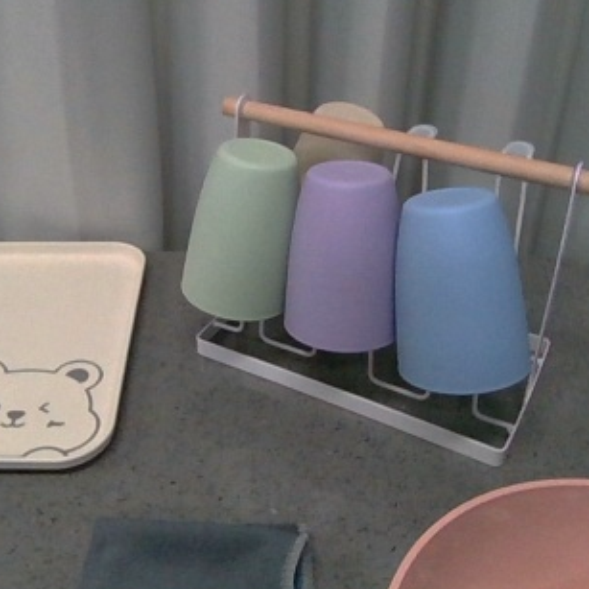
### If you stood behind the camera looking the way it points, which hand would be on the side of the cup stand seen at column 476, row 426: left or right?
right

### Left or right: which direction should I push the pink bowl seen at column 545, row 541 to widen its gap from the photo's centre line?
right

